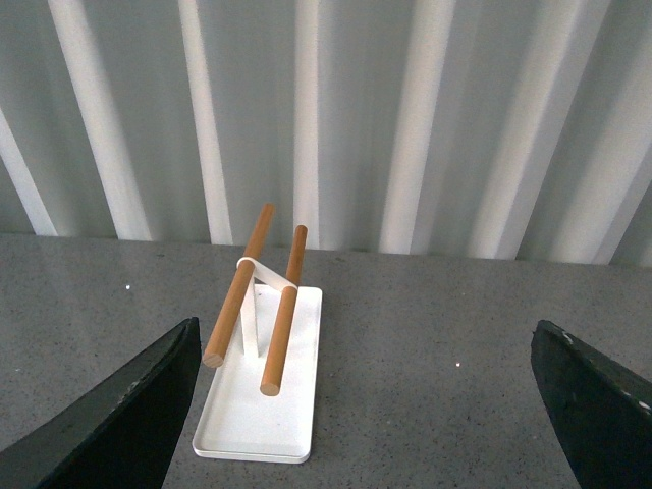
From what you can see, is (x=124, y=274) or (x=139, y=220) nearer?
(x=124, y=274)

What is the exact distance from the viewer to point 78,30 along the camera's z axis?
493mm

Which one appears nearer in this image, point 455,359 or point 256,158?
point 455,359

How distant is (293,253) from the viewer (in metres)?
0.449

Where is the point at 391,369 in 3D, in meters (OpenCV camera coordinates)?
(0.076, 0.136, 0.465)

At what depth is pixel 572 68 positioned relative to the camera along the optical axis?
0.515m

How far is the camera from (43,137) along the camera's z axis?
1.977ft

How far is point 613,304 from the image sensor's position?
583 mm

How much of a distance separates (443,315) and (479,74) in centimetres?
32.6

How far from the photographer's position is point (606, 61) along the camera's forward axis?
526 millimetres

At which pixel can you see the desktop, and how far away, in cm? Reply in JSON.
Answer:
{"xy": [428, 366], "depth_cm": 47.1}

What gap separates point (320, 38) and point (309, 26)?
0.75 inches

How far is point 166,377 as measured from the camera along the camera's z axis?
0.081 meters

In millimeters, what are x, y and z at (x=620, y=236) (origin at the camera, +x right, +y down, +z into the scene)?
(478, -22, 652)

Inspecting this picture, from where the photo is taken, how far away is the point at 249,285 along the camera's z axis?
1.306 ft

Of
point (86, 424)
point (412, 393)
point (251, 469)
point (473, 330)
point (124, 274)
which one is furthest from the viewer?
point (124, 274)

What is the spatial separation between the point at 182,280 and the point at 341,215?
263mm

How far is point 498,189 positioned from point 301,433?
460mm
